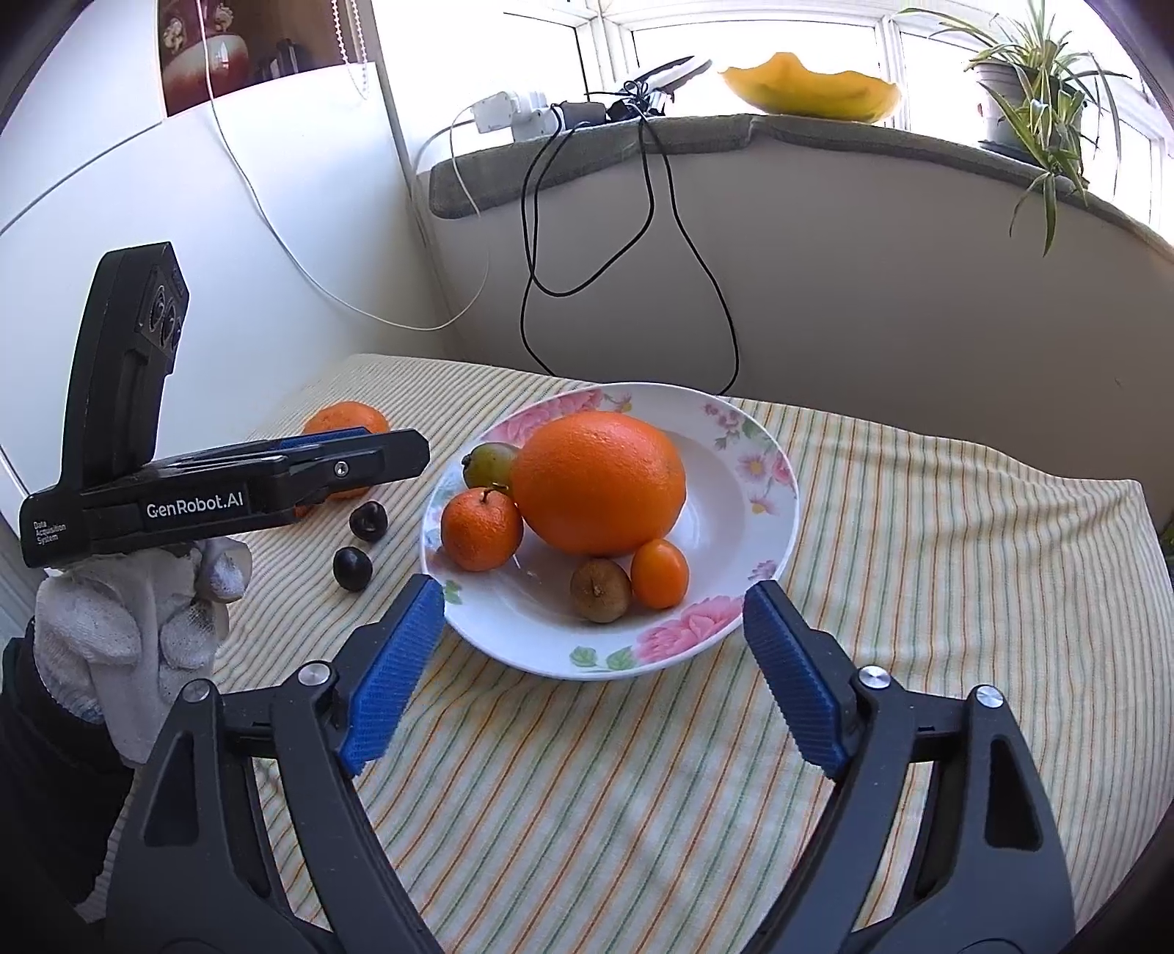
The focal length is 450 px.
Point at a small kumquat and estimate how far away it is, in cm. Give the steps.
Pixel: (659, 573)
Endpoints: (652, 540), (667, 608)
Apparent size = √((667 − 652)² + (608 − 540)²) = 70 px
Physical size ≈ 2.8 cm
Distance from the camera = focal length × physical size ÷ apparent size = 450 × 2.8 ÷ 70 = 18.0 cm
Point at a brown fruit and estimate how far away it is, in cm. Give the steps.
Pixel: (600, 589)
Endpoints: (600, 558), (600, 624)
Apparent size = 624 − 558 = 66 px
Physical size ≈ 2.6 cm
Distance from the camera = focal length × physical size ÷ apparent size = 450 × 2.6 ÷ 66 = 17.7 cm
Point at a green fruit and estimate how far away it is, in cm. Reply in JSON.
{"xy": [489, 463], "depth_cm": 21.0}
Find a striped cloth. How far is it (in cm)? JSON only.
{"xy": [954, 588], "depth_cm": 15.4}
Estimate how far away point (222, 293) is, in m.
0.334
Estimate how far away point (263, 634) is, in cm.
19.9
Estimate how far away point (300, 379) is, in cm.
45.1
